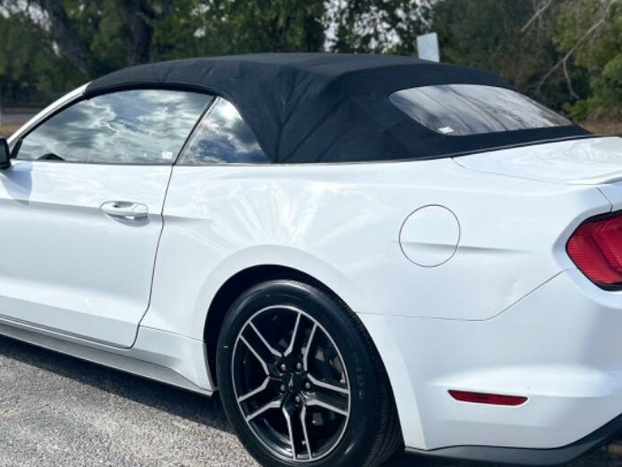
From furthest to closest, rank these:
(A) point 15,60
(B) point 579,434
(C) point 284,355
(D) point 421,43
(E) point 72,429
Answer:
(A) point 15,60
(D) point 421,43
(E) point 72,429
(C) point 284,355
(B) point 579,434

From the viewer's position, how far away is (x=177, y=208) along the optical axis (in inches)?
147

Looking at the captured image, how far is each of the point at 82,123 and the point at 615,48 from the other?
2328 centimetres

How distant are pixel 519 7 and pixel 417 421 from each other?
2038 centimetres

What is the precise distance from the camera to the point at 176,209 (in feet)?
12.3

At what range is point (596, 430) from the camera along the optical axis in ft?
9.34

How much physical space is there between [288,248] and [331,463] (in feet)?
2.55

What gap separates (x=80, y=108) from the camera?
14.8 feet

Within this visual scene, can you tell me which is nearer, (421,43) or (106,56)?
(421,43)

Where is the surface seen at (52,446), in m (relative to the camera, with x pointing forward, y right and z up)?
(3.83, -1.08, -0.89)

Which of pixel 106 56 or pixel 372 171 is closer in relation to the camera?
pixel 372 171

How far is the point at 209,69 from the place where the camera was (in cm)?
408

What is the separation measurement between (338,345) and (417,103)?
3.60 ft

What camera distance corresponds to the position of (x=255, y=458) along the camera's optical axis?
11.7 feet

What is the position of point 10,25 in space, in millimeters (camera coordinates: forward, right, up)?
(30619, -9916, 6830)

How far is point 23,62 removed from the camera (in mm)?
36005

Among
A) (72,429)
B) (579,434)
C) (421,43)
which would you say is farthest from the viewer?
(421,43)

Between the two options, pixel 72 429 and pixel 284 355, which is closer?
pixel 284 355

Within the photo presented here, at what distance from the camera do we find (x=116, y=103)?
4333 mm

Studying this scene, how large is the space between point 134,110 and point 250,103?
71cm

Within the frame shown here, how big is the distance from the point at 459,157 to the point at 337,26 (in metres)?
19.6

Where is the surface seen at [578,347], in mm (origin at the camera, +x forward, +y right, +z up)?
(2805, 794, -341)

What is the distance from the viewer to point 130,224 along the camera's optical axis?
12.8 ft
